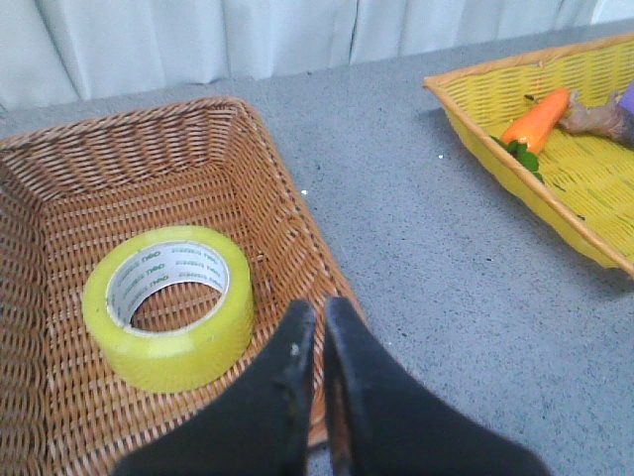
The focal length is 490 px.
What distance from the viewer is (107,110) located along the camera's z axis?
0.574 metres

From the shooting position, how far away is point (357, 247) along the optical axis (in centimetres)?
44.6

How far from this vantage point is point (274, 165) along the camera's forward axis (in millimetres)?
417

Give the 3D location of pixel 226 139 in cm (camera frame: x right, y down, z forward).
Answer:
(-9.1, -7.8, 48.6)

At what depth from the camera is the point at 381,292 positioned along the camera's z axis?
0.414m

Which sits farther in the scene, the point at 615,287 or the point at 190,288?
the point at 615,287

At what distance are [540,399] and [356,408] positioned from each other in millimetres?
343

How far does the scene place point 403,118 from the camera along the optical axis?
58.7 cm

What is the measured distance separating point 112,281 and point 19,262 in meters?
0.102

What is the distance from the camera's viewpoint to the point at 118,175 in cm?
47.1

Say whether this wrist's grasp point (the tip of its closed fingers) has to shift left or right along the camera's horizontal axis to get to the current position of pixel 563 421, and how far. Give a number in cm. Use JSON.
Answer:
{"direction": "right", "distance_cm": 17.1}

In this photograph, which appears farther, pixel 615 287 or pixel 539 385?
pixel 615 287

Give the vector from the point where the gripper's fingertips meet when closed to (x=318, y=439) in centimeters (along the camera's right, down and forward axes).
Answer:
(0.1, 9.5, 16.9)

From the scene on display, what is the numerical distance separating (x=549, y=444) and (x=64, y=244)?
1.321 feet

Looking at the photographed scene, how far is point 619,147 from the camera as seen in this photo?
0.548 m

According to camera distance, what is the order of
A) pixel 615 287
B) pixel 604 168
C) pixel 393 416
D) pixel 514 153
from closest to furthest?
pixel 393 416, pixel 615 287, pixel 514 153, pixel 604 168

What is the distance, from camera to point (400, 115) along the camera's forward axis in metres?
0.592

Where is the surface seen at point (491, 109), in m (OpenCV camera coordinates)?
(0.197, -0.123, 0.555)

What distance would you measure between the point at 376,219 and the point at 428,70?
293 mm

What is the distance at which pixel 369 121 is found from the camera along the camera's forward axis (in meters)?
0.582

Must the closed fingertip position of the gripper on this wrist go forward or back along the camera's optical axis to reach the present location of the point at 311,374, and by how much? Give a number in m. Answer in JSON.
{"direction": "back", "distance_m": 0.040}

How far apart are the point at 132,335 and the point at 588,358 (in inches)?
13.10

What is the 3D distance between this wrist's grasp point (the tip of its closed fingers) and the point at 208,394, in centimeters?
24.5

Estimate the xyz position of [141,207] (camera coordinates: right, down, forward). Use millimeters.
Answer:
(-162, -10, 451)

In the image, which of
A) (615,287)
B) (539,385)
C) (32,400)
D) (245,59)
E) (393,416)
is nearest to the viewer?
(393,416)

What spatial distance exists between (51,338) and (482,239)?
14.54 inches

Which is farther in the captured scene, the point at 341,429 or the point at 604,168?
the point at 604,168
